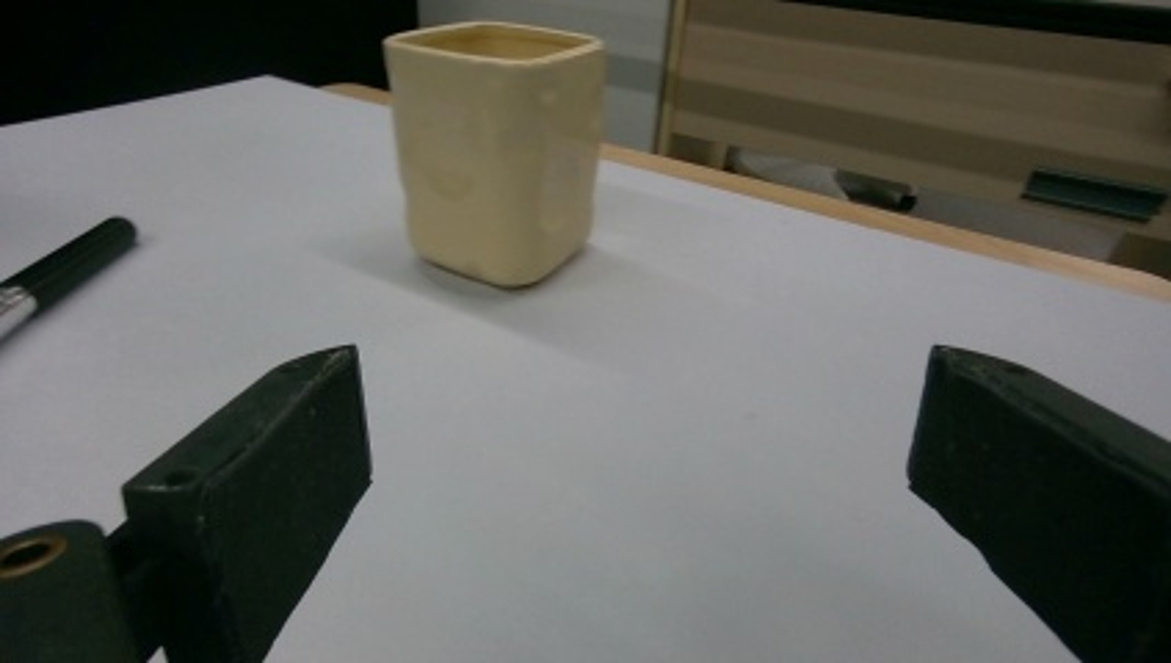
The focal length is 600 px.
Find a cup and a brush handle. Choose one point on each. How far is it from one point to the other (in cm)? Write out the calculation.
Cup: at (495, 153), depth ≈ 26.0 cm
Brush handle: at (64, 272), depth ≈ 28.0 cm
Offset in the image plane ≈ 21.2 cm
Depth offset = 28.0 − 26.0 = 2.0 cm
Total distance = √(offset in the image plane² + depth offset²) = √(21.2² + 2.0²) = 21.3 cm
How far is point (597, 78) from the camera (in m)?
0.28
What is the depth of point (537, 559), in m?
0.18
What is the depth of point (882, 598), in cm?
17.9
